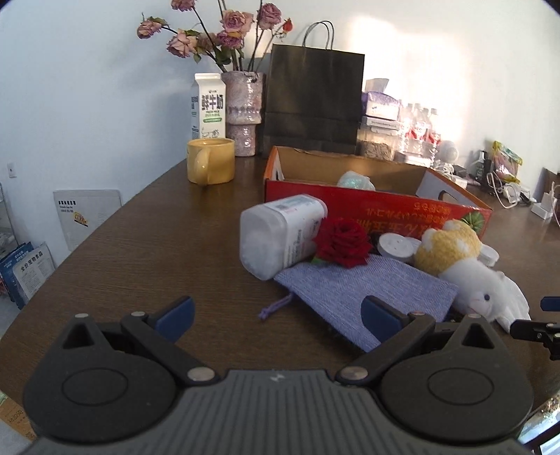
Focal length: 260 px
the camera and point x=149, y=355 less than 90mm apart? yes
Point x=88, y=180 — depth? 832mm
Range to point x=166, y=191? 437mm
